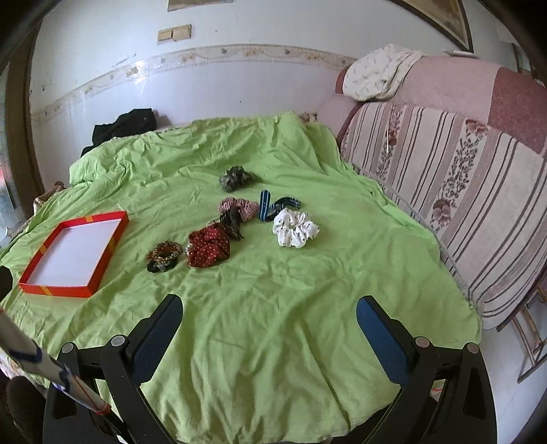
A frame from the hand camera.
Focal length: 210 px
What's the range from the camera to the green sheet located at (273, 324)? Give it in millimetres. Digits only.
252
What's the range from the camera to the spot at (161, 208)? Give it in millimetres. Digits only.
503
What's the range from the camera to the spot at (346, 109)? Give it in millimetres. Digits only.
700
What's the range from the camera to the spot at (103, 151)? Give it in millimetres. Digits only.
603
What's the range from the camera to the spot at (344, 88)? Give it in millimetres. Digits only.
617
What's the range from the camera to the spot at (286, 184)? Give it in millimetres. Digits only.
597
